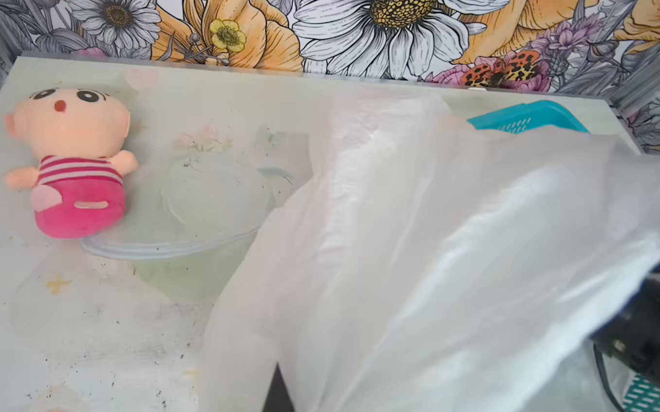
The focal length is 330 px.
Depth of point column 193, row 247 from the viewer?
Approximately 402 millimeters.
If you measured from the camera, would point column 597, row 8 or point column 191, row 147 be closer?
That would be point column 191, row 147.
Depth estimate for point column 265, row 29, please.
The camera is 519 millimeters from point column 265, row 29.
Estimate the camera's range to point column 28, row 277.
344 millimeters, roughly.
For the log: distance between point column 191, row 147 and point column 597, row 8?
roughly 701 millimeters
